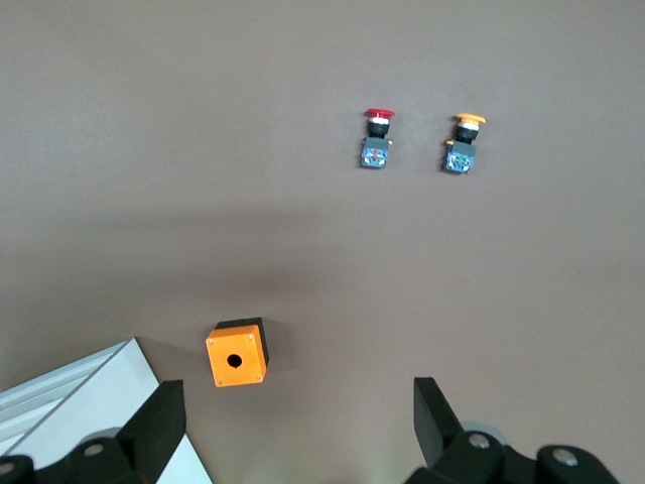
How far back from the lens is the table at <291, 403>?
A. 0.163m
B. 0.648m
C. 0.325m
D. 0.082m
B
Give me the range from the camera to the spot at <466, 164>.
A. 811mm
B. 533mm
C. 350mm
B
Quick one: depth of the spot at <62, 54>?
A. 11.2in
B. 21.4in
B
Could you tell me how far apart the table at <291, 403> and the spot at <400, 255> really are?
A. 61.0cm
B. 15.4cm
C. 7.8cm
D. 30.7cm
D
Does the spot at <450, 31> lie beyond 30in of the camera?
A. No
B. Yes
A
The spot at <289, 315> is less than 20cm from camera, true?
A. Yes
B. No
B
